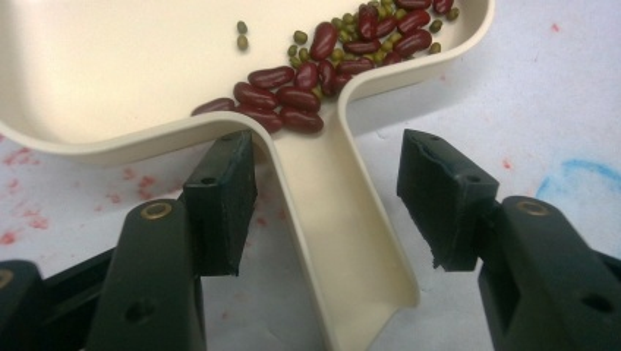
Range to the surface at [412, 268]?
10.8 cm.
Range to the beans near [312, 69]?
12.0 cm.
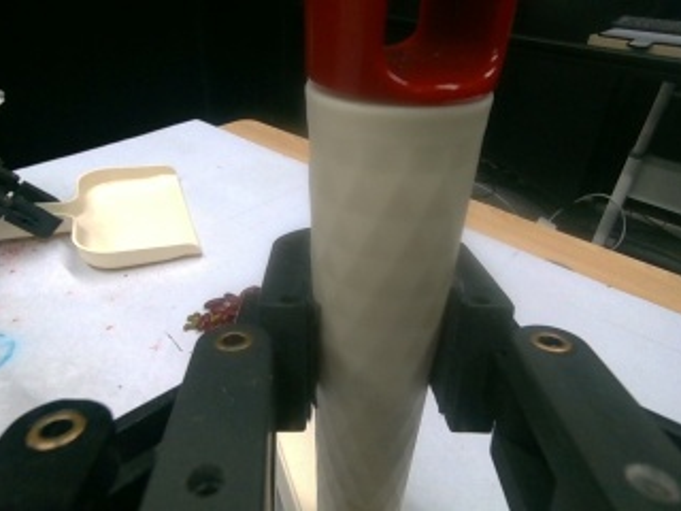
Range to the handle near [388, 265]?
6.9 cm.
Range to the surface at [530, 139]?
175.6 cm.
